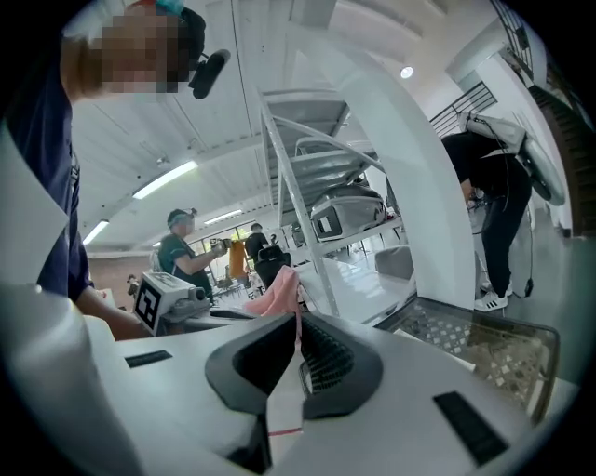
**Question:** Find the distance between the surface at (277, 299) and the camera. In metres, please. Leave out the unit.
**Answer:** 1.115

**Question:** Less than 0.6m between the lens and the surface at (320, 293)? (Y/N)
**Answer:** N

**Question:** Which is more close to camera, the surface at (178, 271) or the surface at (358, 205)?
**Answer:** surface at (358, 205)

